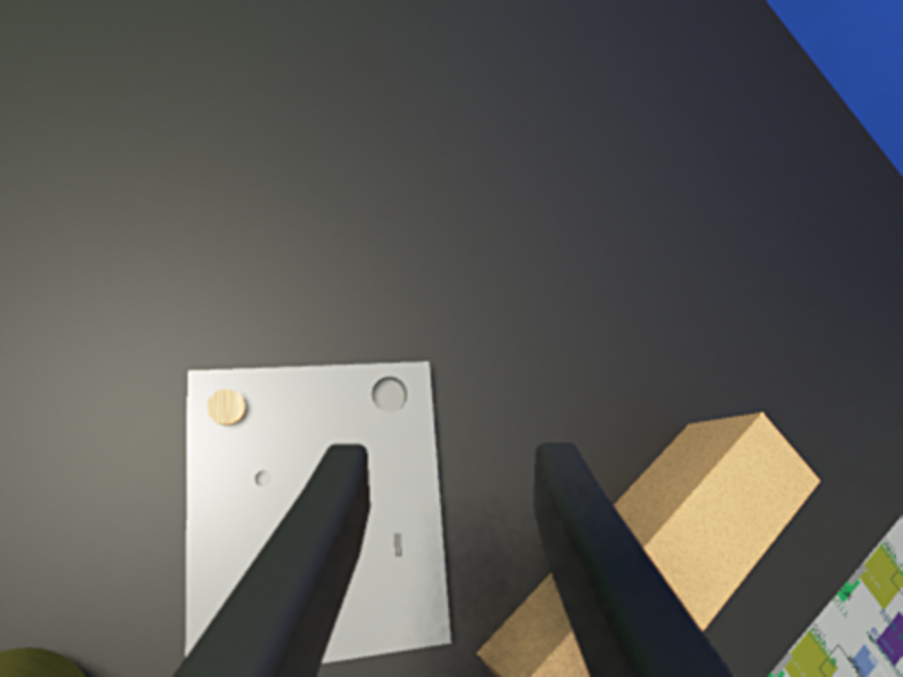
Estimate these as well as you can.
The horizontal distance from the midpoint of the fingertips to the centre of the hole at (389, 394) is 5.9 centimeters.
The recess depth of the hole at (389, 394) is 1.2 centimeters.
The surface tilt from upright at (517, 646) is 0 deg.
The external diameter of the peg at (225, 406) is 2.1 centimeters.
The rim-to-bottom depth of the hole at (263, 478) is 0.7 centimeters.
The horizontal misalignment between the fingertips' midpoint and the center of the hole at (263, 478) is 5.4 centimeters.
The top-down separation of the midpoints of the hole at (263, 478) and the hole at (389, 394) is 9.0 centimeters.
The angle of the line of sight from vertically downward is 19 deg.
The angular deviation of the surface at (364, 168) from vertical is 90 deg.
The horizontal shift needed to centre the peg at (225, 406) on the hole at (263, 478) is 4.6 centimeters.
